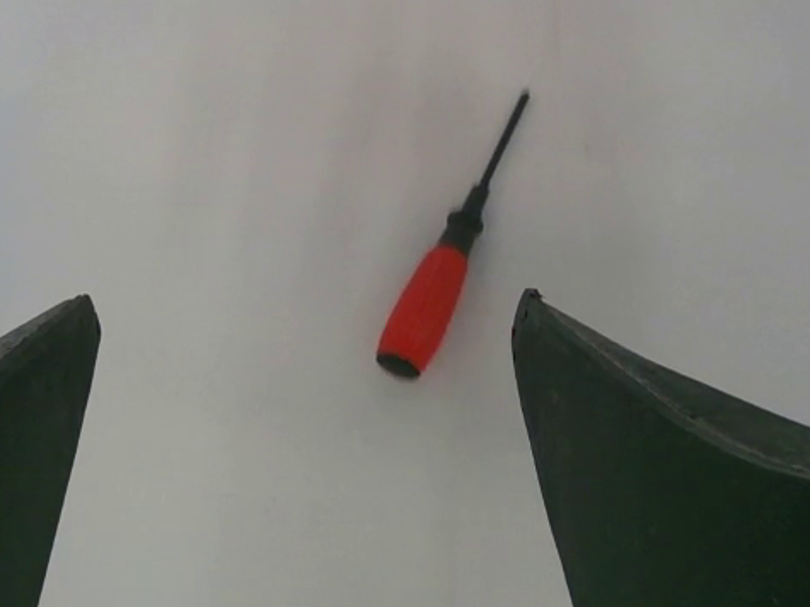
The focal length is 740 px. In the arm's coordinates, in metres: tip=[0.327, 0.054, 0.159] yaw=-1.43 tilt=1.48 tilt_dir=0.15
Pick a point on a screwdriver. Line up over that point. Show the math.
Screwdriver: at (416, 326)
Where the gripper would land: (354, 495)
Offset right in the picture ≈ 0.027 m
Offset up in the picture ≈ 0.057 m
Picture right, in the arm's axes = (cos(yaw), sin(yaw)) = (cos(-1.43), sin(-1.43)) = (0.140, -0.990)
Picture up, in the arm's axes = (-sin(yaw), cos(yaw)) = (0.990, 0.140)
Move = offset right * picture right + offset up * picture up = 0.027 * (0.140, -0.990) + 0.057 * (0.990, 0.140) = (0.060, -0.019) m
Target = tip + move = (0.327, 0.054) + (0.060, -0.019) = (0.387, 0.035) m
Length of the move = sqrt(0.060^2 + (-0.019)^2) = 0.063 m
Lined up before the move (within 0.02 m)? 0.063 >= 0.02, so no
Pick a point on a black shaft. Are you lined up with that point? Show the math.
Black shaft: at (517, 113)
Where the gripper would land: (354, 495)
Offset right in the picture ≈ 0.087 m
Offset up in the picture ≈ 0.180 m
Picture right, in the arm's axes = (cos(yaw), sin(yaw)) = (cos(-1.43), sin(-1.43)) = (0.140, -0.990)
Picture up, in the arm's axes = (-sin(yaw), cos(yaw)) = (0.990, 0.140)
Move = offset right * picture right + offset up * picture up = 0.087 * (0.140, -0.990) + 0.180 * (0.990, 0.140) = (0.190, -0.061) m
Target = tip + move = (0.327, 0.054) + (0.190, -0.061) = (0.517, -0.007) m
Length of the move = sqrt(0.190^2 + (-0.061)^2) = 0.200 m
Lined up (within 0.02 m)? 0.200 >= 0.02, so no
